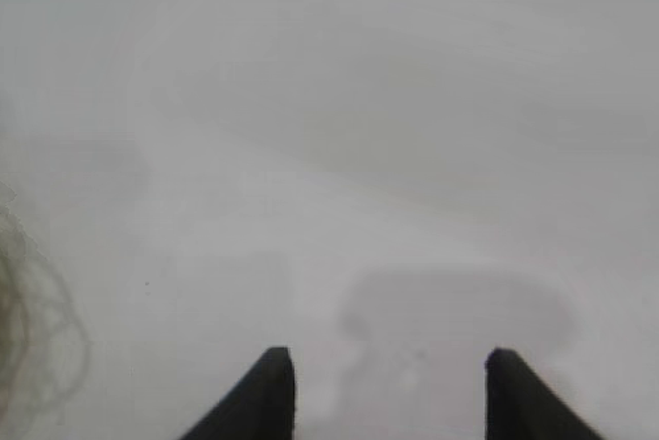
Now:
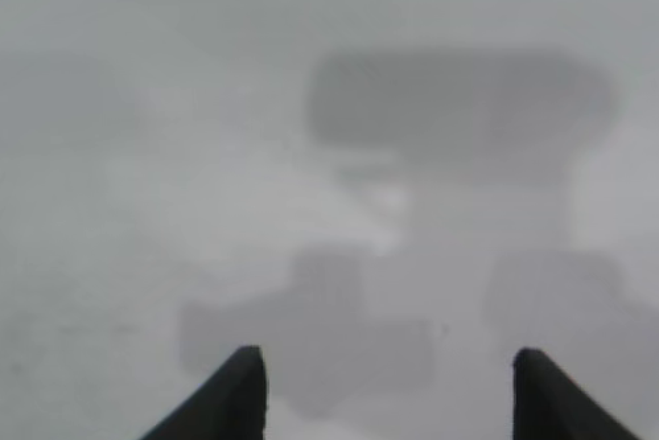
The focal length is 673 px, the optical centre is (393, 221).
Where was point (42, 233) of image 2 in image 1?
out of view
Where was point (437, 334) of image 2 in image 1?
out of view
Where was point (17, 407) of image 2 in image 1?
out of view
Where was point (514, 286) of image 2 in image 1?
out of view
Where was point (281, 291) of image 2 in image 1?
out of view
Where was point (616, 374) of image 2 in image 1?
out of view
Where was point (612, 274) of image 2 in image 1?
out of view
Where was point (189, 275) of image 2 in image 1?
out of view
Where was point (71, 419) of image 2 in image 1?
out of view
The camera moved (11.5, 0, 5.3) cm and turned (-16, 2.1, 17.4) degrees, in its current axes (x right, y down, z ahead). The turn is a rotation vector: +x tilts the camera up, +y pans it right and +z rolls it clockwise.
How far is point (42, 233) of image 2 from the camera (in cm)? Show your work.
Same point in image 1: out of view, so can't triangulate
Estimated depth ≈ 19.1 cm
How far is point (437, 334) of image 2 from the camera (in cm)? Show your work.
Same point in image 1: out of view, so can't triangulate
Estimated depth ≈ 18.9 cm
